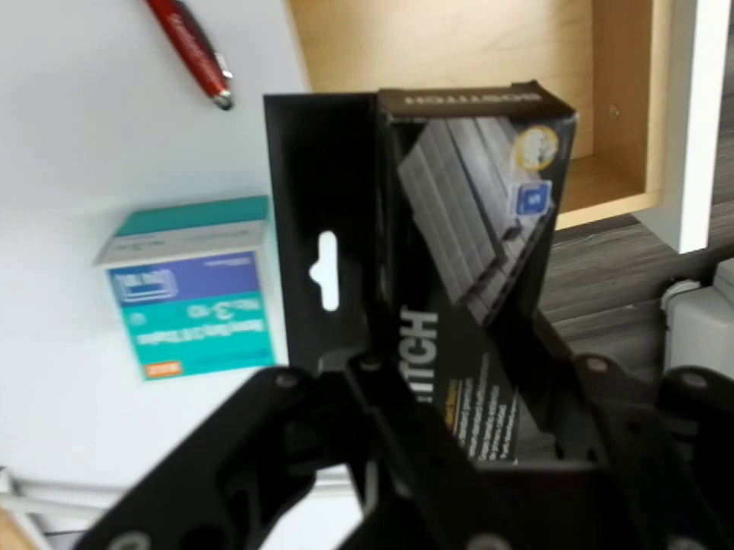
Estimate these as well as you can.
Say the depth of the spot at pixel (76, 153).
around 27.3 centimeters

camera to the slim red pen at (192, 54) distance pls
around 24.6 centimeters

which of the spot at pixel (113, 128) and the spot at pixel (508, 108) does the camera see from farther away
the spot at pixel (113, 128)

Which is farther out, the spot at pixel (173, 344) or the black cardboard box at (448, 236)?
the spot at pixel (173, 344)

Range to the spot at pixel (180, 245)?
around 25.8 centimeters

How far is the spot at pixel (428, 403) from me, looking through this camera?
around 10.4 centimeters

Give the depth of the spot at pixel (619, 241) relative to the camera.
around 134.6 centimeters

